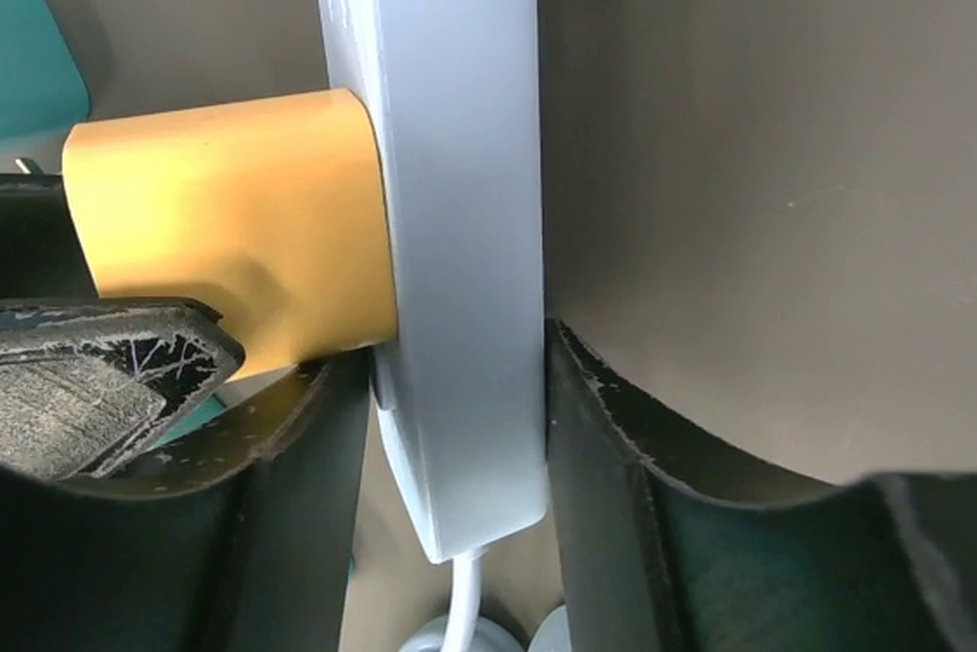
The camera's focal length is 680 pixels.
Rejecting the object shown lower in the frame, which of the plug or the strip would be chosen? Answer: the strip
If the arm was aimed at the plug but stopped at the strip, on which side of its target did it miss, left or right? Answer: right
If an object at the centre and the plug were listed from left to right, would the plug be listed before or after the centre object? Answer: before
